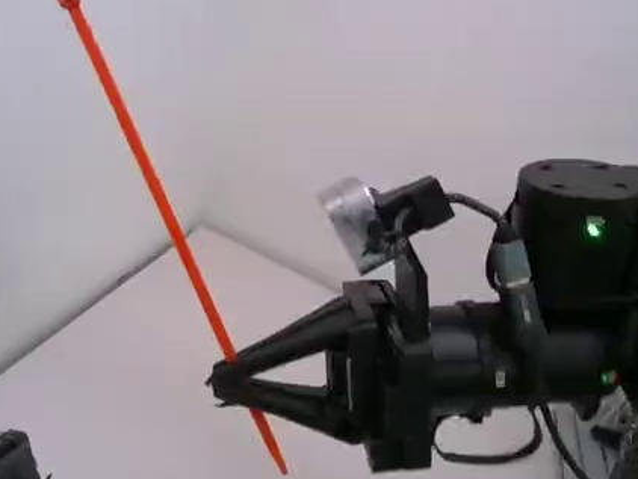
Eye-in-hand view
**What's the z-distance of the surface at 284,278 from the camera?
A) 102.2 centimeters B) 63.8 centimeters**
A) 102.2 centimeters

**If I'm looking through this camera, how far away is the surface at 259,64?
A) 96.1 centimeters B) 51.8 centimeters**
A) 96.1 centimeters

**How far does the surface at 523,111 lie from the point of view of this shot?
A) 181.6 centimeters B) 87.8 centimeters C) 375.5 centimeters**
B) 87.8 centimeters

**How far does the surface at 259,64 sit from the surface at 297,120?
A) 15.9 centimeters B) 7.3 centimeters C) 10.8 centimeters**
C) 10.8 centimeters

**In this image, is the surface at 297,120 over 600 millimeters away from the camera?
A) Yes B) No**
A) Yes

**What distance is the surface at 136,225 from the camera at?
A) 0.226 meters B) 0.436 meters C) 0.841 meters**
C) 0.841 meters

